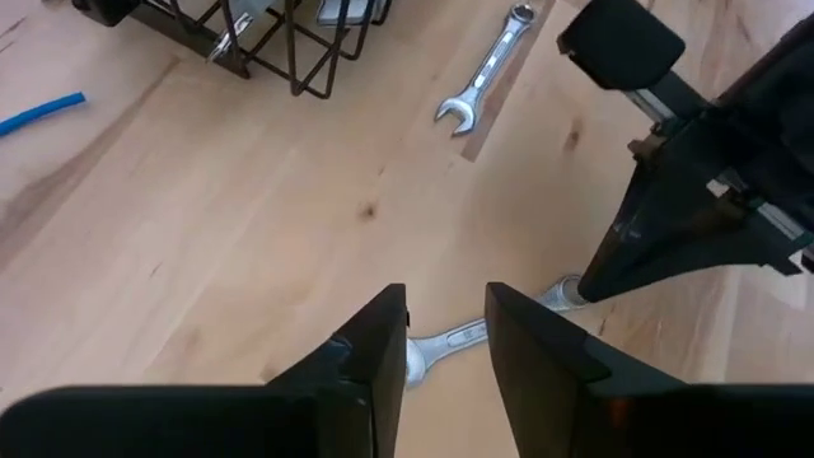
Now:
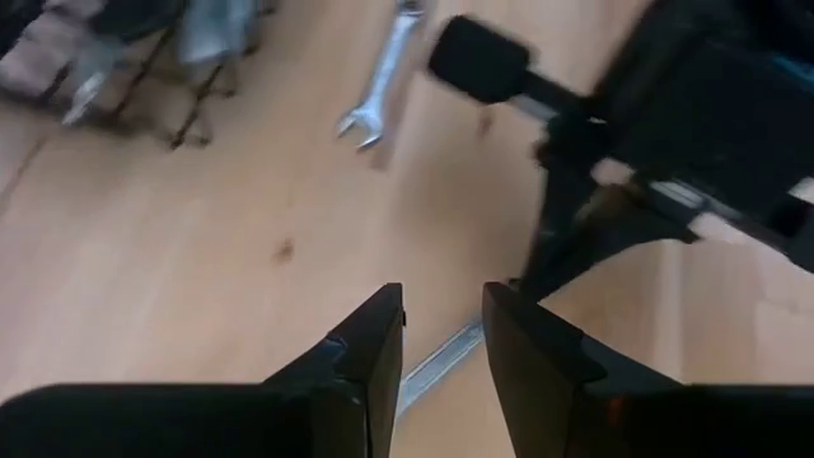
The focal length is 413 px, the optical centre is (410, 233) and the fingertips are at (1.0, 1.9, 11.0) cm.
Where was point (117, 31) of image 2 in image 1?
out of view
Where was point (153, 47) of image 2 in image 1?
[291, 3]
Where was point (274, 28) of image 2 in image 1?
[395, 7]
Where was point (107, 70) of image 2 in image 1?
[255, 13]
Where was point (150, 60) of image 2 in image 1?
[287, 13]
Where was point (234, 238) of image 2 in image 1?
[327, 191]
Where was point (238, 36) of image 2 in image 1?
[376, 5]
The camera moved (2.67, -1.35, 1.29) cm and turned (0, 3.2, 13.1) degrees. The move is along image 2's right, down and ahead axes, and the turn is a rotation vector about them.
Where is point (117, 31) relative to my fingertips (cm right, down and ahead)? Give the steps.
Match in image 1: out of view, so can't triangulate
Depth by eye ~ 17.3 cm
Right of the camera ~ -12.4 cm
Down from the camera ~ -8.6 cm
Offset = (right, down, depth) - fingertips = (-12.4, -8.6, 17.3) - (1.0, 1.9, 11.0) = (-13.4, -10.5, 6.3) cm
Between the fingers? no
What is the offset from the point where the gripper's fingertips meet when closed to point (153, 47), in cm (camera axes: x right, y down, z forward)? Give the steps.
Match in image 1: (291, 3)
Lens distortion: small
Corrected for the turn = (291, 3) rotated by (0, -3.2, -13.1) degrees = (215, 34)
Disparity in x = 215 - 153 = 62 px
Pixels from centre = 215 - 410 = -195 px
Depth = (focal length * move right - pixels from centre * move ahead) / disparity = (413 * 2.67 - (-195) * 1.29) / 62 = (1102.71 - (-251.55)) / 62 = 1354.26 / 62 = 21.8 cm
Right of the camera ~ -13.8 cm
Down from the camera ~ -9.9 cm
Offset = (right, down, depth) - fingertips = (-13.8, -9.9, 21.8) - (1.0, 1.9, 11.0) = (-14.8, -11.8, 10.8) cm
Between the fingers? no
